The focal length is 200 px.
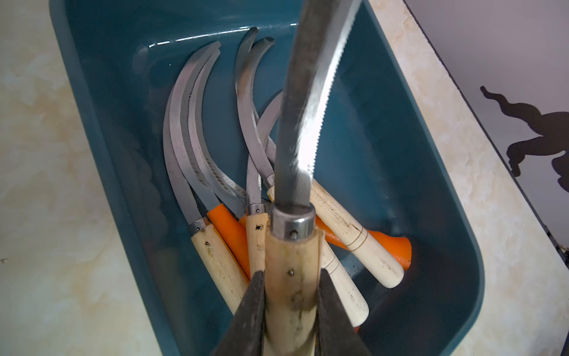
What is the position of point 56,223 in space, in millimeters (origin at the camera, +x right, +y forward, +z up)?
(-174, 150, -37)

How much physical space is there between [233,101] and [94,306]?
0.625 ft

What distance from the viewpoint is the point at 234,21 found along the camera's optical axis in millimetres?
202

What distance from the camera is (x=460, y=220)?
192mm

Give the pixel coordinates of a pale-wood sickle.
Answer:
[294,216]

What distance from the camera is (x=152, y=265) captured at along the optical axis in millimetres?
111

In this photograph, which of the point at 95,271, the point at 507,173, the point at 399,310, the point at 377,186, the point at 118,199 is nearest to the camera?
the point at 118,199

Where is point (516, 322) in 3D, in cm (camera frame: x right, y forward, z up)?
(32.5, 28.2, -20.2)

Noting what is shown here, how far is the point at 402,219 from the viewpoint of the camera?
0.237 m

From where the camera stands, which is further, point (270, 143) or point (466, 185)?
point (466, 185)

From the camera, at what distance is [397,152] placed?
0.225 metres

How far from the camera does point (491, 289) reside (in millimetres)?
276

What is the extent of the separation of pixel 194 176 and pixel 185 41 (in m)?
0.123

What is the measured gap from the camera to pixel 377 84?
0.222m

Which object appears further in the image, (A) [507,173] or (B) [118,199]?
(A) [507,173]

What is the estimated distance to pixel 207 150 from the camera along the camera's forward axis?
0.610 ft

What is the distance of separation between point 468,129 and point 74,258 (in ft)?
1.655

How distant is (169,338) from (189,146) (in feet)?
0.414
